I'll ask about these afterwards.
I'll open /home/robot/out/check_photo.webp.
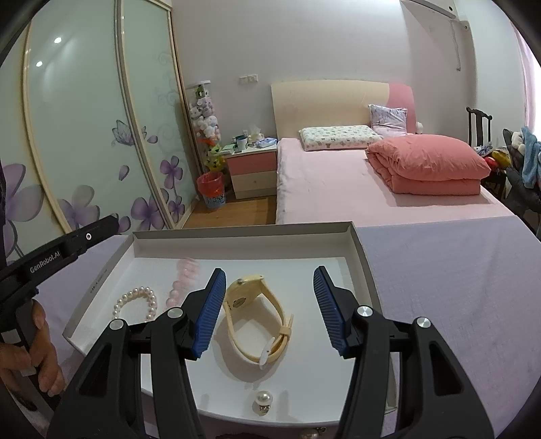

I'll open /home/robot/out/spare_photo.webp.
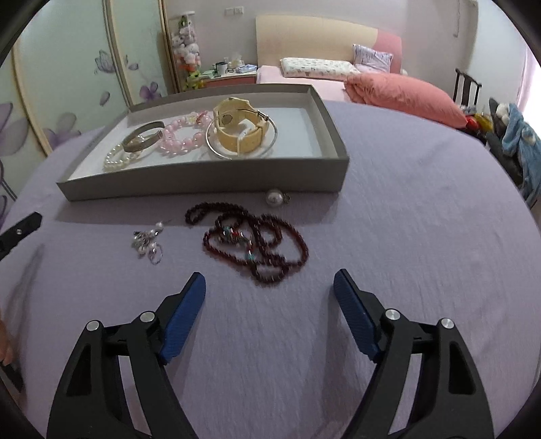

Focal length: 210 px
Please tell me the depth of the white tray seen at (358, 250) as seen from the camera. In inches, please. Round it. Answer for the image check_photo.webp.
Around 8 inches.
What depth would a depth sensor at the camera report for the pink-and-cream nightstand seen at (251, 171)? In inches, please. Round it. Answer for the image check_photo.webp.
Around 72 inches.
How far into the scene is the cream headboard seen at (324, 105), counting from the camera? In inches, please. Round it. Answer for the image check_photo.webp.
Around 67 inches.
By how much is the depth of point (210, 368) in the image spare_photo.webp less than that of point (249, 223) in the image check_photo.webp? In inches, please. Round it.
61 inches.
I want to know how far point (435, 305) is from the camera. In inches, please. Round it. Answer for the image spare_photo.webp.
Around 4 inches.
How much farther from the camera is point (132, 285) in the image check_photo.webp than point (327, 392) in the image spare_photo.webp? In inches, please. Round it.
6 inches.
